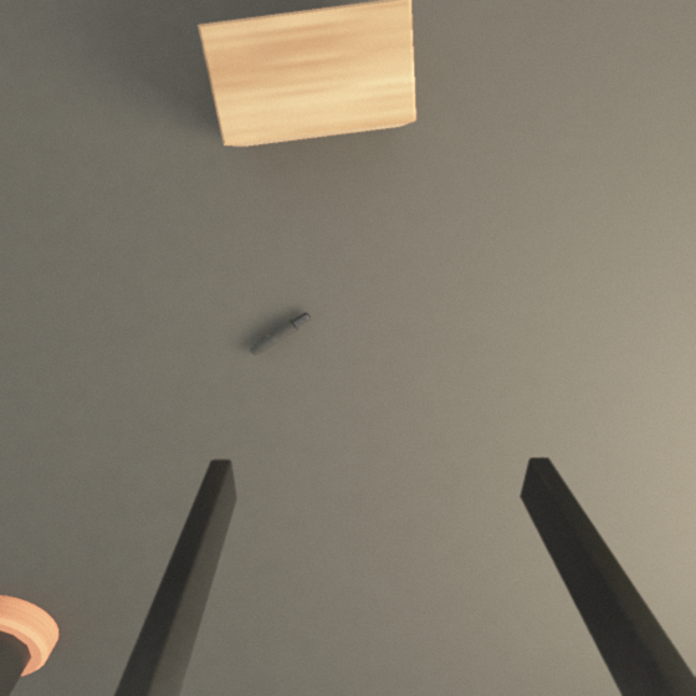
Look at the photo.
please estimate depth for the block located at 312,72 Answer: ~16.8 cm
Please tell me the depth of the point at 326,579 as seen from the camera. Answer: ~37.0 cm
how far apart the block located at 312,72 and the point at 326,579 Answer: ~37.5 cm
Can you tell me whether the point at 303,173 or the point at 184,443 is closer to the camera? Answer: the point at 303,173
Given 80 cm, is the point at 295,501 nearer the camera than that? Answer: yes
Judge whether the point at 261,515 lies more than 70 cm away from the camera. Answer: no
